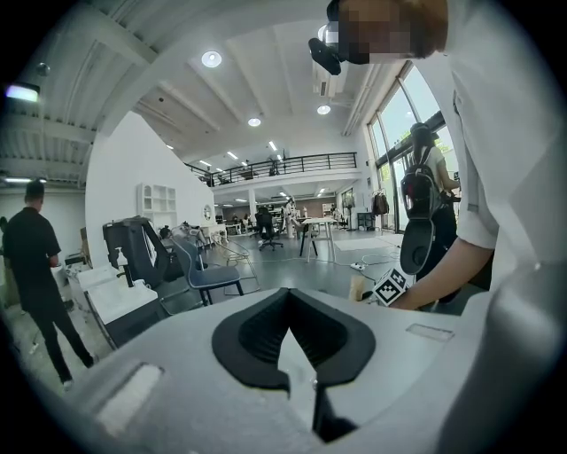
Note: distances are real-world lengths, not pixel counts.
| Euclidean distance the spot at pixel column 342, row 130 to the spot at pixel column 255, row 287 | 7.37 metres. |
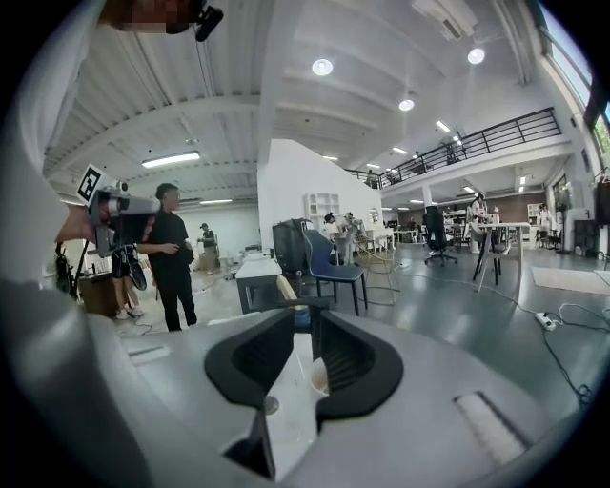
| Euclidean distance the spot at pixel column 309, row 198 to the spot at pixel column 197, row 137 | 2.81 metres. |
